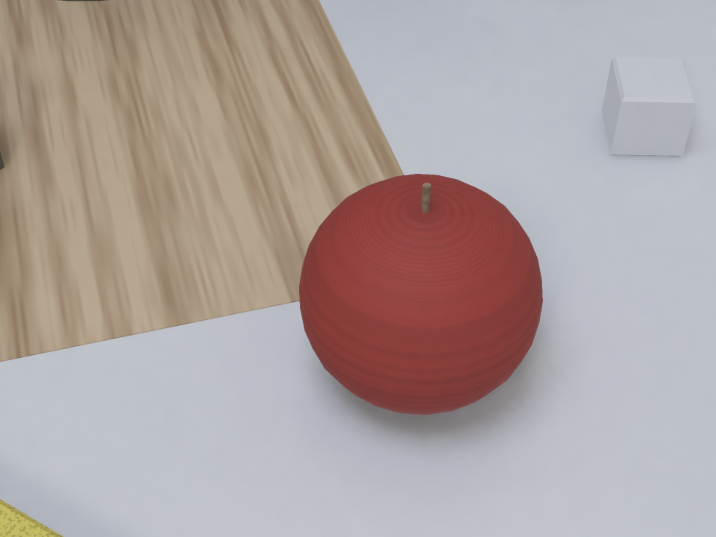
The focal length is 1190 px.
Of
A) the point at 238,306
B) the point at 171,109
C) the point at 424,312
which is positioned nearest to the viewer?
the point at 424,312

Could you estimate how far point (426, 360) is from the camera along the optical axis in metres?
0.36

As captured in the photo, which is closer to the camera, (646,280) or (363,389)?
(363,389)

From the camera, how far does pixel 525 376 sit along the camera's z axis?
417 millimetres

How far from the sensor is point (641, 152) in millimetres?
501

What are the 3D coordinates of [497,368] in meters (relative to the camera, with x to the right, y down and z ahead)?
(0.044, 0.031, 0.371)

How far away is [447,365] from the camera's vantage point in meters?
0.36

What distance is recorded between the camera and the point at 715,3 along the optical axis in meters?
0.59

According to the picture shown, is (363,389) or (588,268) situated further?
(588,268)

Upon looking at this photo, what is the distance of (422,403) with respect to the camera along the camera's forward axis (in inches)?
14.69

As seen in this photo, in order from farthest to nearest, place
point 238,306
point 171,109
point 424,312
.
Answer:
point 171,109 → point 238,306 → point 424,312

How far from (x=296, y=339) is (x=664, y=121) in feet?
0.60

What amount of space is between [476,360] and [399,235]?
4.5cm

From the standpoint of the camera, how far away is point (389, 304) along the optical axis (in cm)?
35.6

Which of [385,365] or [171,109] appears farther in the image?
[171,109]

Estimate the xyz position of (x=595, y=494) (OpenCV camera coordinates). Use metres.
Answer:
(0.076, 0.073, 0.382)

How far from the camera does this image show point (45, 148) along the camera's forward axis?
1.654ft

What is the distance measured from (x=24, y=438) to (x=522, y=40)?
11.90 inches

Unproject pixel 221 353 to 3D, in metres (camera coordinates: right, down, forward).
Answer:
(-0.049, 0.030, 0.423)

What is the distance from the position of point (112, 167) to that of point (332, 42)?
0.422 feet

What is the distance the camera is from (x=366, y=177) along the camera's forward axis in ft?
1.61

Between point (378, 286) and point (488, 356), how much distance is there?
0.133 feet

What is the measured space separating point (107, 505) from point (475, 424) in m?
0.12
